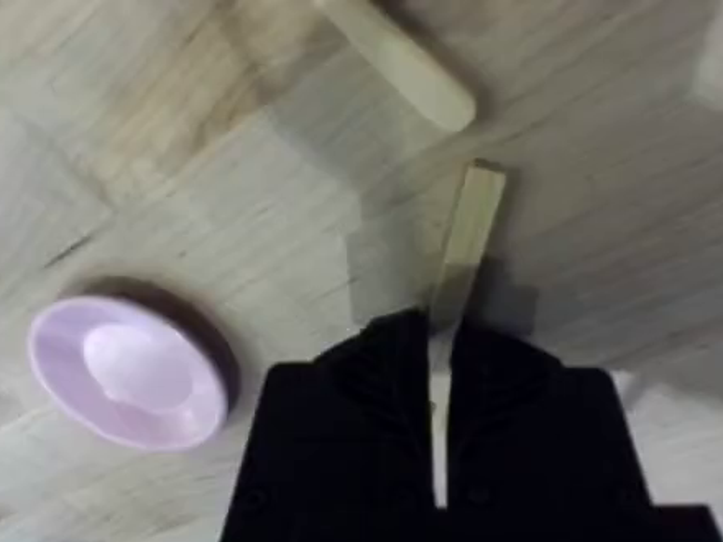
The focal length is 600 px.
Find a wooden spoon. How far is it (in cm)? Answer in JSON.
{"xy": [395, 58], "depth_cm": 15.8}
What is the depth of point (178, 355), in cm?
22.8
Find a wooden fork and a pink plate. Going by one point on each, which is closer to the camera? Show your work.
Wooden fork: at (467, 238), depth ≈ 19.3 cm
Pink plate: at (132, 370), depth ≈ 23.9 cm
Comparison: 19.3 < 23.9
Answer: wooden fork
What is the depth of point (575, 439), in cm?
13.3
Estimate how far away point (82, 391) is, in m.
0.25
